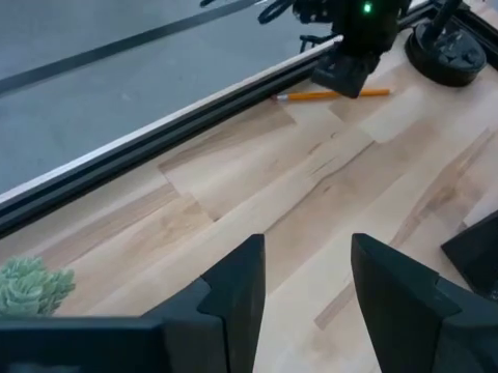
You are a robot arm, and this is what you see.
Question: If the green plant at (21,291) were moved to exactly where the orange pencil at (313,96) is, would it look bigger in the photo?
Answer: no

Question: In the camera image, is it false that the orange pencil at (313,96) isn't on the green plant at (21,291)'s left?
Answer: no

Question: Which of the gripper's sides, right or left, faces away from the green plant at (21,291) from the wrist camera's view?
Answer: right

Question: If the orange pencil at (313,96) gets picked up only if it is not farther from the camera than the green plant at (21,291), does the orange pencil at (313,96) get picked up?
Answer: no

